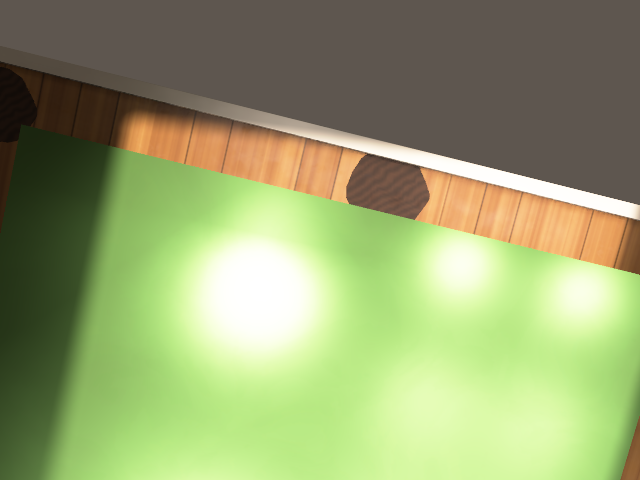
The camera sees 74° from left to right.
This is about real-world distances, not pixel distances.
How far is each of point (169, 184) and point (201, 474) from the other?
929 millimetres

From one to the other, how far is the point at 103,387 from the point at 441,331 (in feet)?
3.551

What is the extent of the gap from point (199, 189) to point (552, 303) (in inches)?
45.84

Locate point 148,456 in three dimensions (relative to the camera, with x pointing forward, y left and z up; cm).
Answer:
(136.6, 54.8, -69.2)

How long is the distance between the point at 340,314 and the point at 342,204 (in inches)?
13.59

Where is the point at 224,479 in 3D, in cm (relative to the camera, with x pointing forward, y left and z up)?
(137.7, 30.8, -77.2)

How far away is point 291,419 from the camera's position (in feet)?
4.485

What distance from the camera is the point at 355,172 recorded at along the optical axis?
148.4cm

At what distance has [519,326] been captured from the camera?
4.464 ft

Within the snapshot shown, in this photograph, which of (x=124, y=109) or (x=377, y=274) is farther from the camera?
(x=124, y=109)

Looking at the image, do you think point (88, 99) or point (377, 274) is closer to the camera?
point (377, 274)

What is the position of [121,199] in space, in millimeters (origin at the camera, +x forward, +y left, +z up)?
(1306, 607, 124)

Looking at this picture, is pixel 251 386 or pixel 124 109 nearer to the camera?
pixel 251 386

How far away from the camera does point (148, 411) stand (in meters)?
1.356

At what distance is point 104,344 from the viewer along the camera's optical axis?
1.337 metres

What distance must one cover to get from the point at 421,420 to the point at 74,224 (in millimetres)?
1250

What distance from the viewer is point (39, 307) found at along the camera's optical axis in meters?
1.325

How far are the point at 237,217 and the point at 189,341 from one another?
41.9 centimetres

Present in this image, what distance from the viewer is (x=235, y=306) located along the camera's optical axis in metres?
1.337

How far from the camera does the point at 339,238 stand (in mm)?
1329

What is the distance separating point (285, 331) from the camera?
134.6cm
